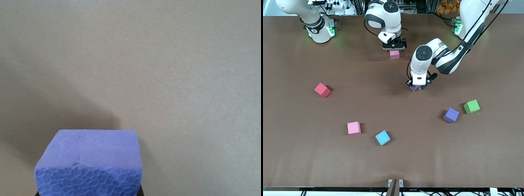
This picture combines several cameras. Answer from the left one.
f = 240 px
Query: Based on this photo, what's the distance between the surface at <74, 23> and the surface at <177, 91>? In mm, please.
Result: roughly 99 mm
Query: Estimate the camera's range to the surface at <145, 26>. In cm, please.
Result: roughly 19.0 cm
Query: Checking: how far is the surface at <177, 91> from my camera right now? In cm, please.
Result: roughly 20.0 cm
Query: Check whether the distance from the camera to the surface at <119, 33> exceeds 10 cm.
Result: yes
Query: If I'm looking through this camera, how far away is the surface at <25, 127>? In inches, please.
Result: roughly 7.7 in
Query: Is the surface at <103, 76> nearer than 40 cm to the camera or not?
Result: yes
